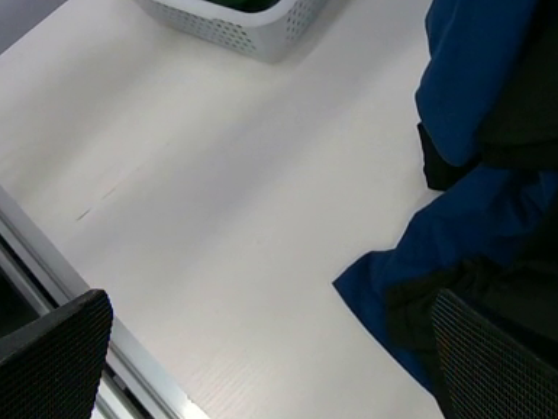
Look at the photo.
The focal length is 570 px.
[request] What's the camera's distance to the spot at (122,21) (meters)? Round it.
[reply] 0.70 meters
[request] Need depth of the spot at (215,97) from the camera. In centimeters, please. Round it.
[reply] 62 centimeters
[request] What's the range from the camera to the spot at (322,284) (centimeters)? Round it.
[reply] 50 centimeters
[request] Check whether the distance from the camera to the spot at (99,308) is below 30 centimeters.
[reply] yes
